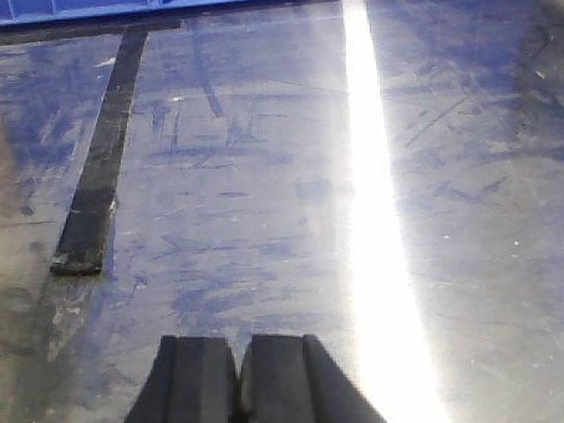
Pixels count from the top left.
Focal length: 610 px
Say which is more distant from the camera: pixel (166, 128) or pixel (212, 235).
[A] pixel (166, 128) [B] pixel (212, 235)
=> [A] pixel (166, 128)
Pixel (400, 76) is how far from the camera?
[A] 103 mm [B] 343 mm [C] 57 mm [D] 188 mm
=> [B] 343 mm
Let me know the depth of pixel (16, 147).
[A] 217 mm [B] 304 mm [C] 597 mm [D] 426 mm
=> [B] 304 mm
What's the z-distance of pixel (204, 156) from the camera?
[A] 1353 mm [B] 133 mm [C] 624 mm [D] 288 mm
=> [D] 288 mm
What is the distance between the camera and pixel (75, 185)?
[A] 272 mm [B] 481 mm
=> [A] 272 mm
